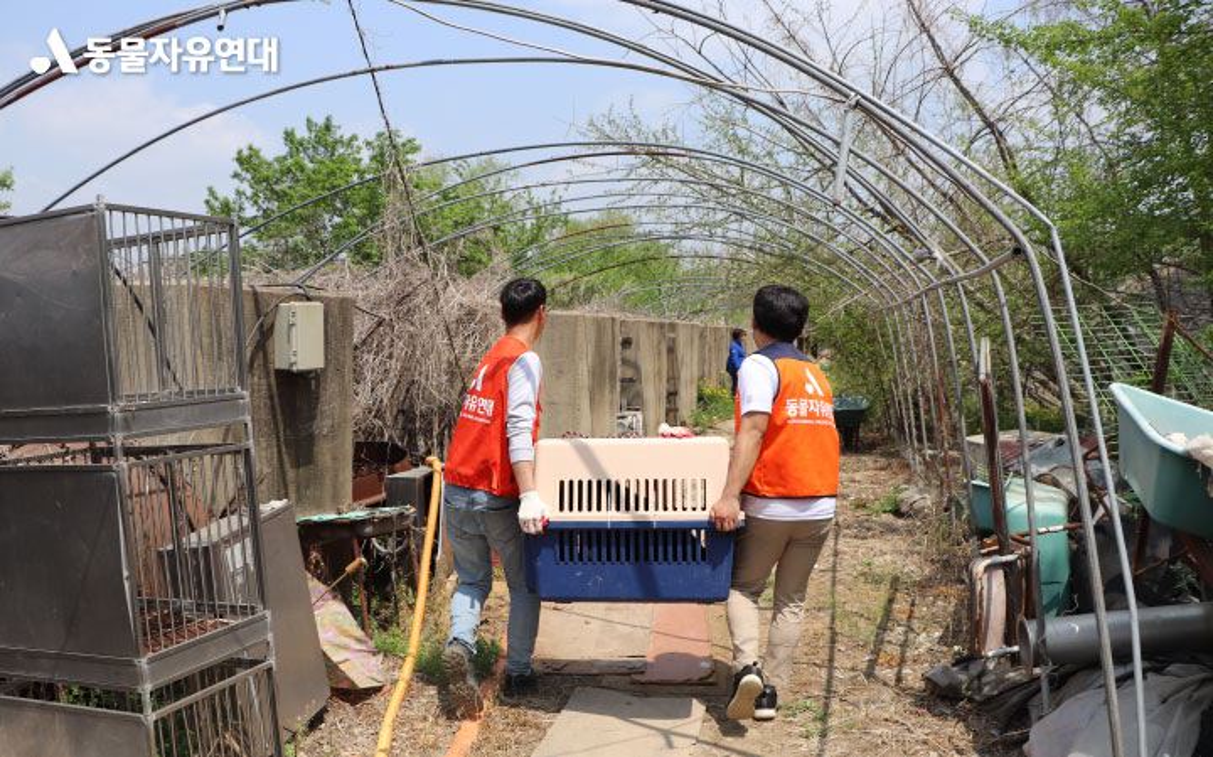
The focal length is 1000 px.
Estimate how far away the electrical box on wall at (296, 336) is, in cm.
552.7
